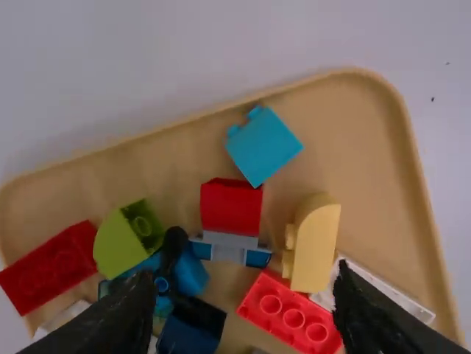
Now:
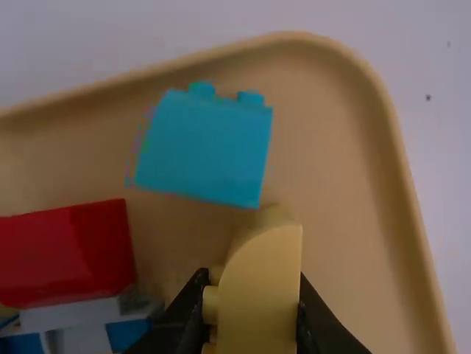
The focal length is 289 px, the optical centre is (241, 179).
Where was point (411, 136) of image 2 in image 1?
[420, 125]
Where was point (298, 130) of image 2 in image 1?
[347, 124]
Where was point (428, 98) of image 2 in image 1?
[432, 99]
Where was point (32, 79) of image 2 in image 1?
[182, 98]
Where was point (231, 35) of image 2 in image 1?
[304, 65]
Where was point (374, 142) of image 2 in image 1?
[396, 130]
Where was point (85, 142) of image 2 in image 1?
[217, 136]
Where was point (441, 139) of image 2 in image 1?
[440, 125]
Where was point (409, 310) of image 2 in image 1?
[416, 232]
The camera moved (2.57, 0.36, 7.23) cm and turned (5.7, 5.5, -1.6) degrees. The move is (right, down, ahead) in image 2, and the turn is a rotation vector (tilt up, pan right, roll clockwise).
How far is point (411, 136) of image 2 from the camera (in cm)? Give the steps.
In image 1: (420, 125)
Lens distortion: small
With the camera's turn undone = (420, 125) rotated by (-5.7, -5.5, 1.6) degrees = (383, 161)
Shift in x = 383 − 411 = -28 px
Pixels from centre = 383 − 241 = 142 px
Depth = (focal length × move right − pixels from centre × move ahead) / shift = (289 × 2.57 − 142 × 7.23) / (-28) = (742.73 − 1026.66) / (-28) = -283.93 / (-28) = 10.1 cm
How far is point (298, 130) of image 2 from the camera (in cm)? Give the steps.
In image 1: (347, 124)
Lens distortion: small
With the camera's turn undone = (347, 124) rotated by (-5.7, -5.5, 1.6) degrees = (316, 157)
Shift in y = 157 − 130 = 27 px
Pixels from centre = 157 − 179 = -22 px
Depth = (focal length × move down − pixels from centre × move ahead) / shift = (289 × 0.36 − (-22) × 7.23) / 27 = (104.04 − (-159.06)) / 27 = 263.1 / 27 = 9.7 cm
